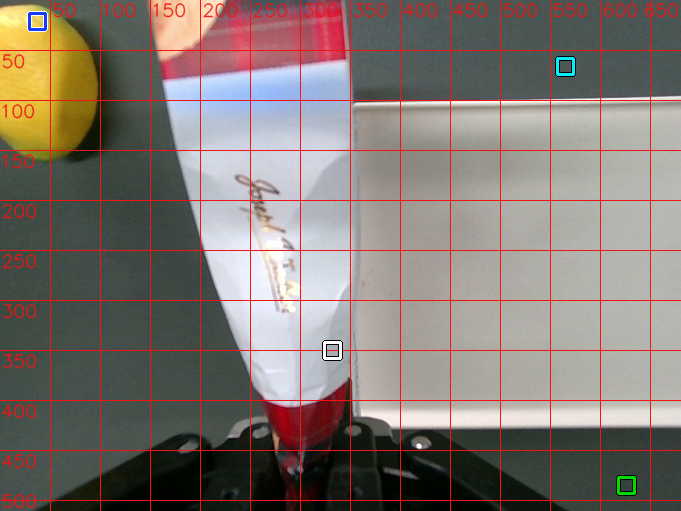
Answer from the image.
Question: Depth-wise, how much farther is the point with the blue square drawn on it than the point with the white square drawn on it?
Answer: 5.3 inches

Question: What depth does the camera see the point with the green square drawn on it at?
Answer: 14.4 inches

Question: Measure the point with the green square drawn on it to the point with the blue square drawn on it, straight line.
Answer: 21.7 inches

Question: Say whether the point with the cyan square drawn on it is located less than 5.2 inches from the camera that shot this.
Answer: No

